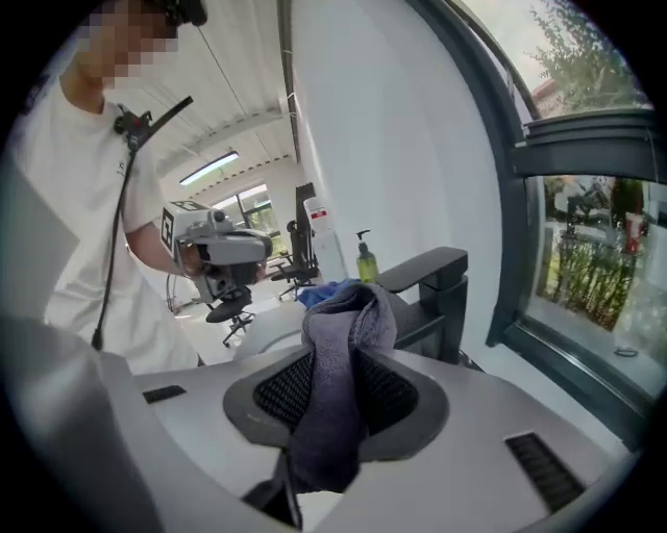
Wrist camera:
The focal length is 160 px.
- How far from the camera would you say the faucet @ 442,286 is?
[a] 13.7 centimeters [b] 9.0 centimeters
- a
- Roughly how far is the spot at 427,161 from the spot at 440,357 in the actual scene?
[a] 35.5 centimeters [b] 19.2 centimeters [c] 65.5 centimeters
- a
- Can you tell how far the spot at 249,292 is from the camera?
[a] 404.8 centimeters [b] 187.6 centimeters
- b
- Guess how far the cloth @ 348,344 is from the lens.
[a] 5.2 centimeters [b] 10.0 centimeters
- b
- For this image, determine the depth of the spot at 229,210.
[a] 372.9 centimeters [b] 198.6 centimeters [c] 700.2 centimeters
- a
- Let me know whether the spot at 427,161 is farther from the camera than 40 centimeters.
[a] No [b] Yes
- a
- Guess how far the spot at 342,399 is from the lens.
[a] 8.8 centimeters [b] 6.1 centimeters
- a
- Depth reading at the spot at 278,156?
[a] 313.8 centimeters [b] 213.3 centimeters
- a
